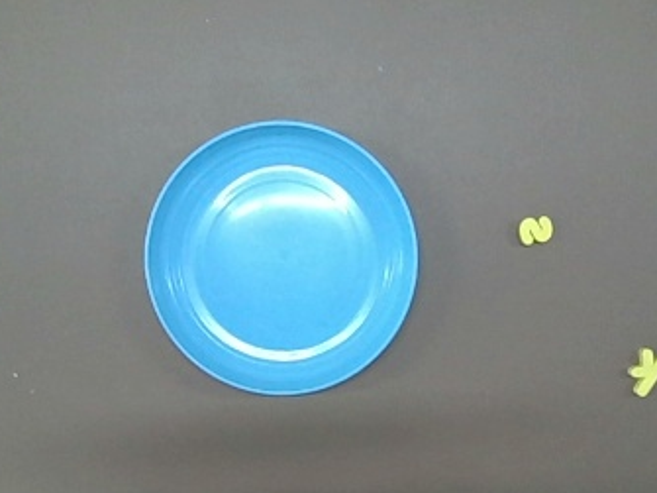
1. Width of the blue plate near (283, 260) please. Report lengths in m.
Around 0.197 metres, I'd say.
